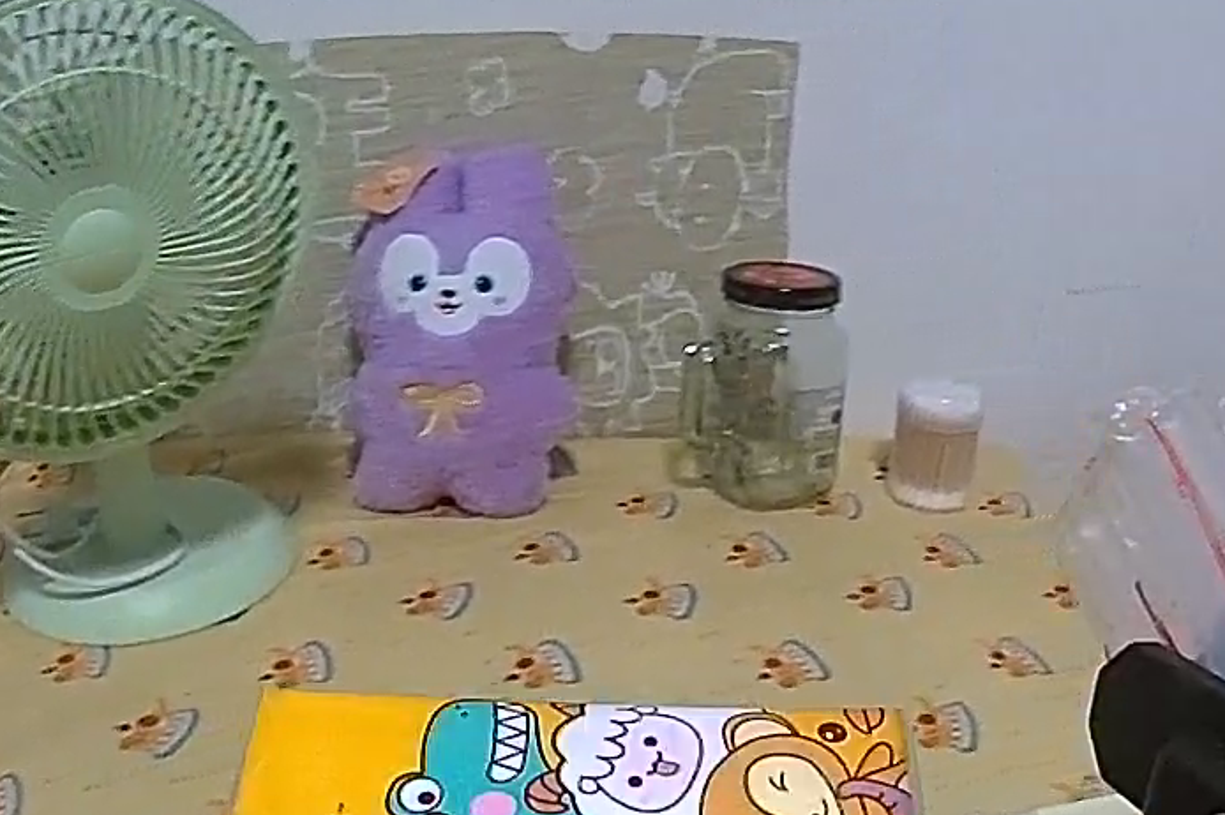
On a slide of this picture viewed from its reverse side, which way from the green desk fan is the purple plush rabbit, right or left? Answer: Left
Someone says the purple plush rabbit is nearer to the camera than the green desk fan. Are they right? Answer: No
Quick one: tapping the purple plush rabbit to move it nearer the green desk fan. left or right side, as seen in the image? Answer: Right
